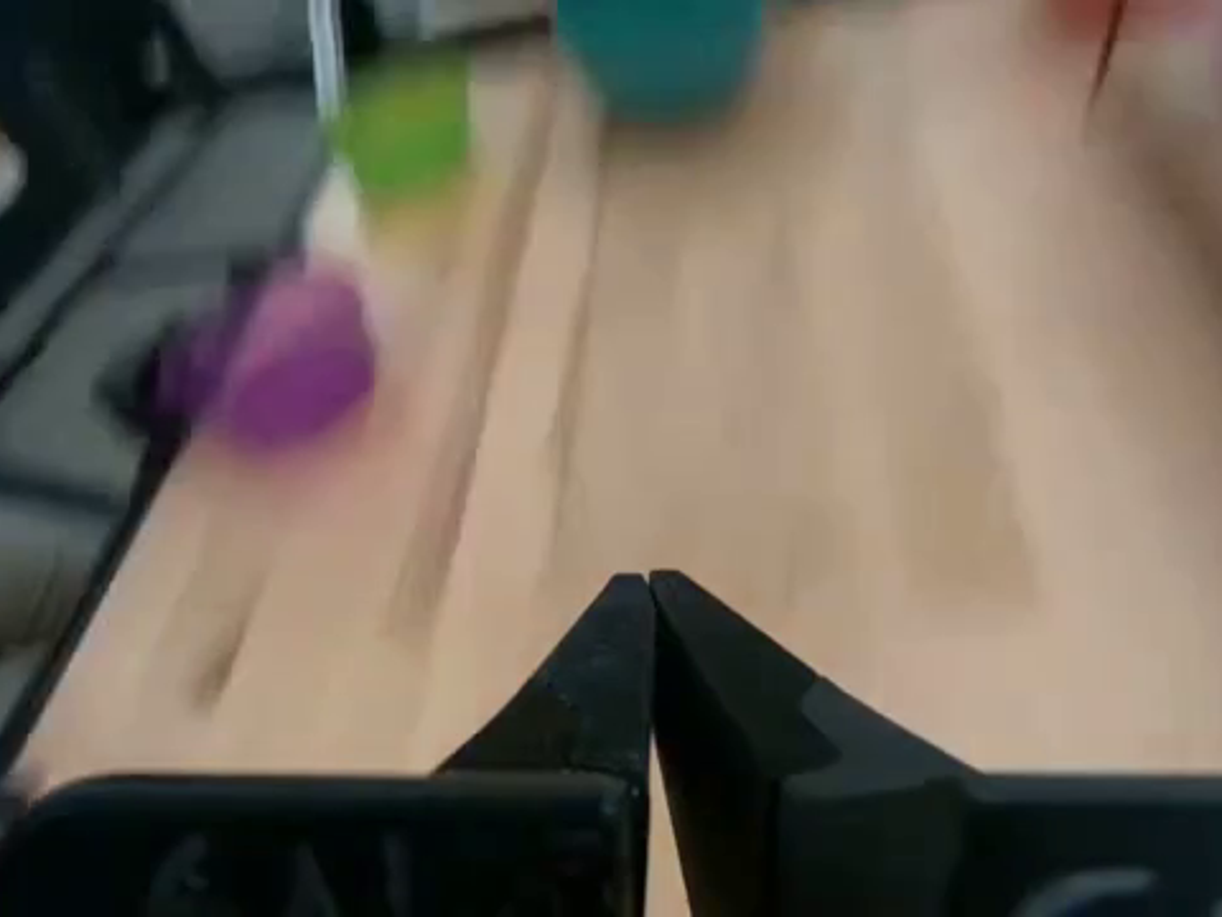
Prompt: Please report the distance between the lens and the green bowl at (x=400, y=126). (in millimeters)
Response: approximately 560 millimetres

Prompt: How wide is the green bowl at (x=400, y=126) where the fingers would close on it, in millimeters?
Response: approximately 96 millimetres

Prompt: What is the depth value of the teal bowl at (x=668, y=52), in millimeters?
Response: approximately 504 millimetres

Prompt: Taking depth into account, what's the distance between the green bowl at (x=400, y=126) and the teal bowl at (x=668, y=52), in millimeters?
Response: approximately 186 millimetres

